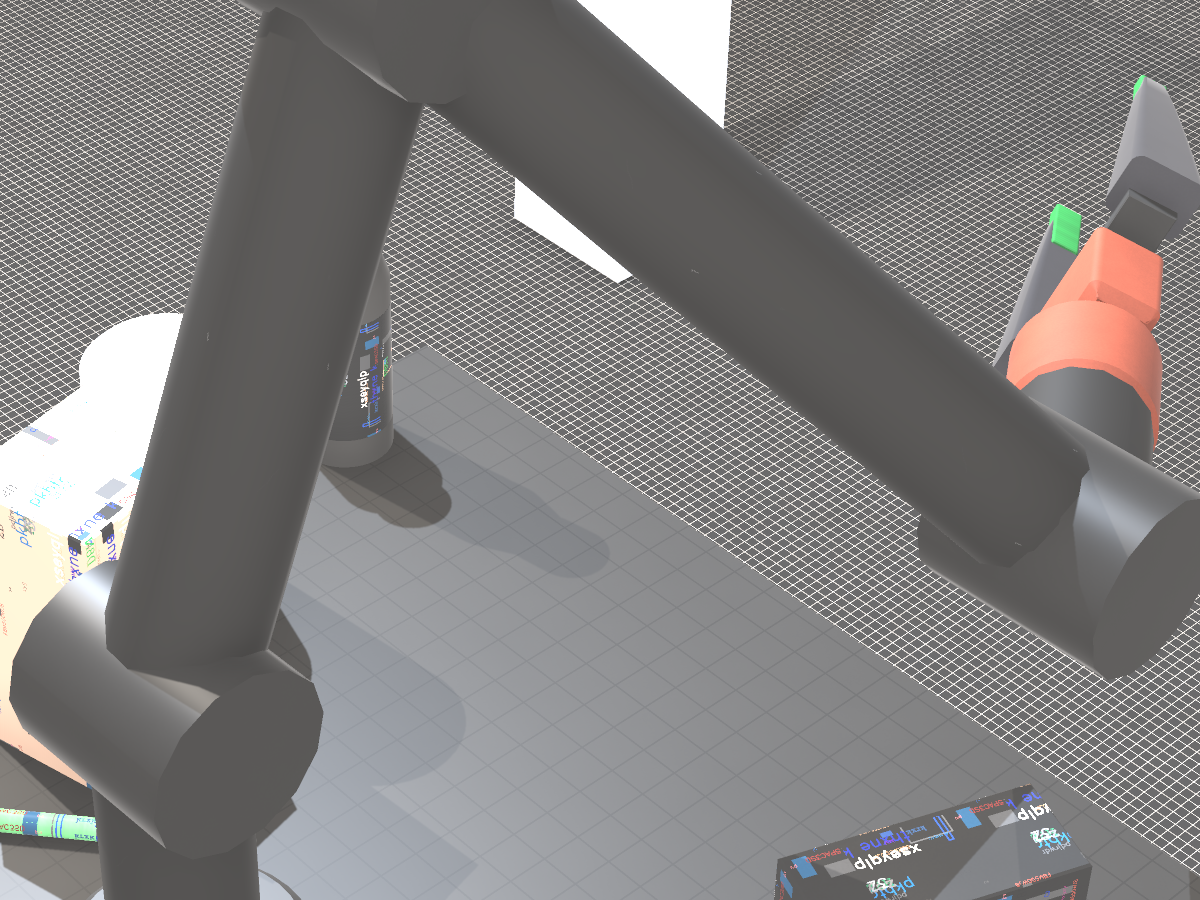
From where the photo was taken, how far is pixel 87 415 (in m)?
1.12

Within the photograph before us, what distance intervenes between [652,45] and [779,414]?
1.241 ft

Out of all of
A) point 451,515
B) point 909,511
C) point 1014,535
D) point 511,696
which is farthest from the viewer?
point 909,511

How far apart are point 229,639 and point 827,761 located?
32.2 centimetres

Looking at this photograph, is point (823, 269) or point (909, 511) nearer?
point (823, 269)

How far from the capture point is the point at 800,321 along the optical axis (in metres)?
0.93

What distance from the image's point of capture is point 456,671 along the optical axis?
3.963 feet

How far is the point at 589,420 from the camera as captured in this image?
2.83m

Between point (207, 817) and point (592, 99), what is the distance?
0.26m

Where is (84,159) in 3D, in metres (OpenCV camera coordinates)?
(-0.553, -0.311, 3.161)

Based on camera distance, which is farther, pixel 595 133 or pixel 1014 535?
pixel 1014 535

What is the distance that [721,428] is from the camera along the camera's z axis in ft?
9.27

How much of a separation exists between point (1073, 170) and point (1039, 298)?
202.9 cm

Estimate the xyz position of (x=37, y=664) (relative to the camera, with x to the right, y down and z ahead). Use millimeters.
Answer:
(-183, 70, 957)

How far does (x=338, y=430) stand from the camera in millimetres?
1296

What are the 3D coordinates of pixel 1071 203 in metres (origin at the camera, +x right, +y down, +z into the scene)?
(0.503, -0.263, 3.147)

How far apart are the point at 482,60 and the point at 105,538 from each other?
291 millimetres

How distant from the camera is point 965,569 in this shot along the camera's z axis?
1.01 meters

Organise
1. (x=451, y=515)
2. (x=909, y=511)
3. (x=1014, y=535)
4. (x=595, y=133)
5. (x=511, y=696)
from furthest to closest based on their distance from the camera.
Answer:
(x=909, y=511), (x=451, y=515), (x=511, y=696), (x=1014, y=535), (x=595, y=133)

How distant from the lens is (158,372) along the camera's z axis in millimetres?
1159

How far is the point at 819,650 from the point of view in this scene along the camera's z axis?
48.18 inches

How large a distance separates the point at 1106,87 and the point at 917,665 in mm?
1013

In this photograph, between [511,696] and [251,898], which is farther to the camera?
[511,696]
